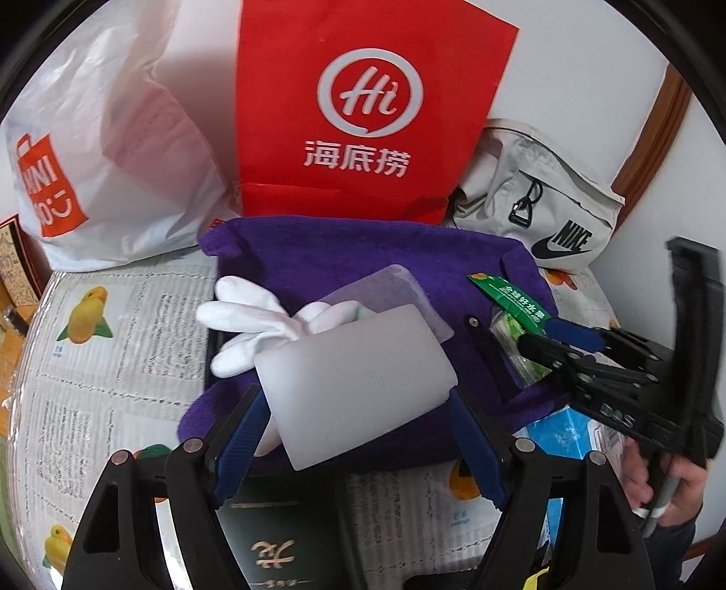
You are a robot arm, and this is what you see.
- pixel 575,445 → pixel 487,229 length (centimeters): 26.4
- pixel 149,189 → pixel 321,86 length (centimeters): 15.9
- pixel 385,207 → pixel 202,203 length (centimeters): 18.5
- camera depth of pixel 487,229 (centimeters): 31.2
